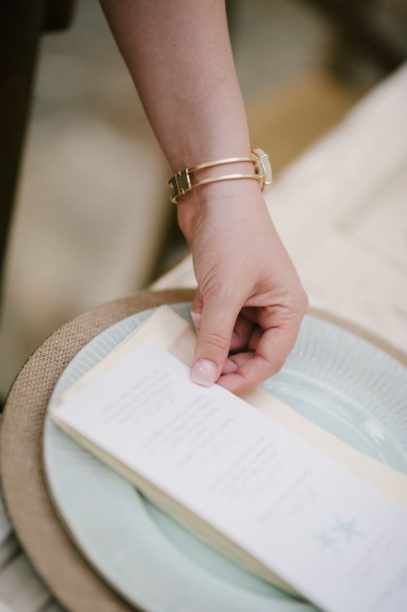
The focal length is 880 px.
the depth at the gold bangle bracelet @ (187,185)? 55.3 cm
